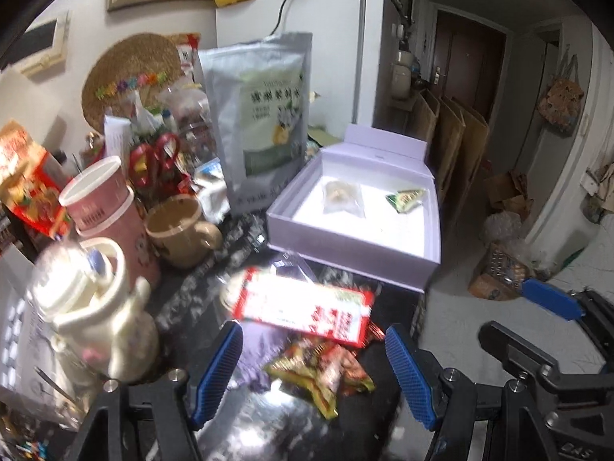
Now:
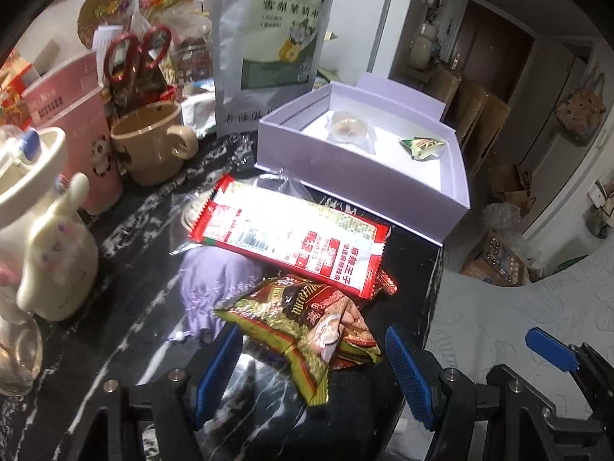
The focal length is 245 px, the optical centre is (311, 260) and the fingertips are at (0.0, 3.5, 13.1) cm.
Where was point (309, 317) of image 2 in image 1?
[321, 365]
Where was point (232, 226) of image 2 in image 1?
[262, 308]
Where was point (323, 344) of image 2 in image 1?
[331, 381]
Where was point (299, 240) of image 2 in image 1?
[309, 314]
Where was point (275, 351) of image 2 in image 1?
[302, 388]
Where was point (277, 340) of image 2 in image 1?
[302, 381]
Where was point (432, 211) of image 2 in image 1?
[411, 269]
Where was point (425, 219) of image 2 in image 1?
[407, 275]
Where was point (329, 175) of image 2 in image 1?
[326, 251]
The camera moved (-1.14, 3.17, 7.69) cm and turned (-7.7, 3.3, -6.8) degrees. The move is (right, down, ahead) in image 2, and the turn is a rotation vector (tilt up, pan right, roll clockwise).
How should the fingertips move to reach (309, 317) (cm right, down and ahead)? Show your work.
Same point in image 1: (321, 365)
Lens distortion: too large to triangulate
Depth: about 12.5 cm
Right of the camera = (x - centre x) * depth / focal length = (309 - 311) * 12.5 / 245 = -0.1 cm
Down from the camera = (y - centre y) * depth / focal length = (317 - 260) * 12.5 / 245 = 2.9 cm
From the fingertips = (right, down, depth) - fingertips = (-0.1, 2.9, 12.5) - (0.0, 3.5, 13.1) = (-0.1, -0.6, -0.6) cm
Would the fingertips close on that exact spot? yes
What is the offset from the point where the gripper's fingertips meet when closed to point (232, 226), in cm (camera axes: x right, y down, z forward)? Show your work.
Same point in image 1: (262, 308)
Lens distortion: small
With the camera's turn undone = (262, 308) rotated by (7.7, -3.3, 6.8) degrees = (245, 268)
Shift in y = 268 - 226 = 42 px
Pixels from centre = 268 - 260 = 8 px
Depth = (focal length * move down - pixels from centre * move ahead) / shift = (245 * 3.17 - 8 * 7.69) / 42 = (776.65 - 61.52) / 42 = 715.13 / 42 = 17.0 cm
Right of the camera: about -5.7 cm
Down from the camera: about -2.5 cm
From the fingertips = (right, down, depth) - fingertips = (-5.7, -2.5, 17.0) - (0.0, 3.5, 13.1) = (-5.7, -6.0, 3.9) cm
Would the fingertips close on that exact spot? no
